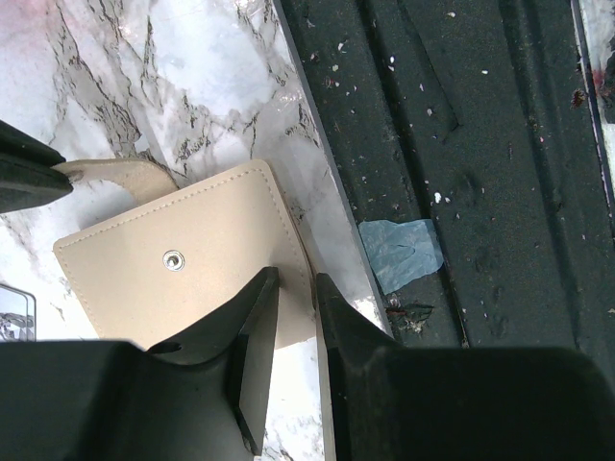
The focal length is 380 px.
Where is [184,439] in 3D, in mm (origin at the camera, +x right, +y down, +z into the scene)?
(-17, 27, 50)

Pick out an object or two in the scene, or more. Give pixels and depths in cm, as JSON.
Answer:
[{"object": "blue paper scrap", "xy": [403, 252], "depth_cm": 16.8}, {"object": "black rail", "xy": [461, 144], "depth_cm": 13.8}]

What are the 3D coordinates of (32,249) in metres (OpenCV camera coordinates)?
(-0.137, 0.007, 0.184)

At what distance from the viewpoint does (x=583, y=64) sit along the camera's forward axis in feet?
0.40

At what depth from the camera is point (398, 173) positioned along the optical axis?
16.0 cm

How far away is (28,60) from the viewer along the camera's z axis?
15.6 cm

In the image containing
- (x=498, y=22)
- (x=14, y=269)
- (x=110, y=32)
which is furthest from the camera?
(x=14, y=269)

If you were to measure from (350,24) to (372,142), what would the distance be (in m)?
0.05

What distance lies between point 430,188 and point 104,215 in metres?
0.14

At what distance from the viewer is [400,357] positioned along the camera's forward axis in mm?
33

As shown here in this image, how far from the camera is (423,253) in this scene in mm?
166

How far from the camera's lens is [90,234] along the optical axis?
155 millimetres

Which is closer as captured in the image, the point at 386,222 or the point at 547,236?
the point at 547,236

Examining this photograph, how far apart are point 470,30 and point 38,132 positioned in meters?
0.18

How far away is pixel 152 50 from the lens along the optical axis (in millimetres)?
146

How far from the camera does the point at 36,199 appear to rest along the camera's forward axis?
116mm

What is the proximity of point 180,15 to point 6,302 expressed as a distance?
0.17m

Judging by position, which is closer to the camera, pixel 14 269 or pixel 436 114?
pixel 436 114
